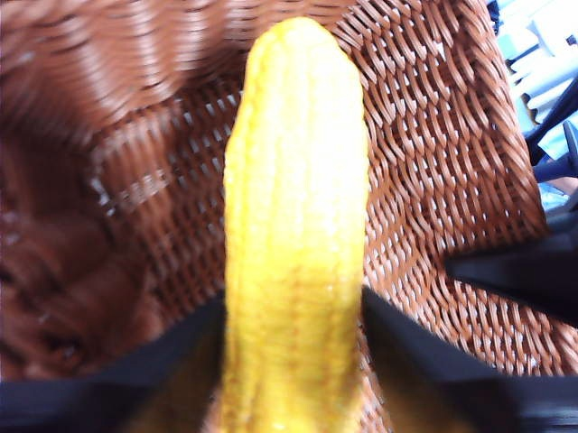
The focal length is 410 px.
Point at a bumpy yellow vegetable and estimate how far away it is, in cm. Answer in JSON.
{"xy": [293, 226], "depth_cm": 12.0}
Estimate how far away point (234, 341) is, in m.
0.125
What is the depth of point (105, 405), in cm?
8.1
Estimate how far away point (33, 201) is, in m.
0.147
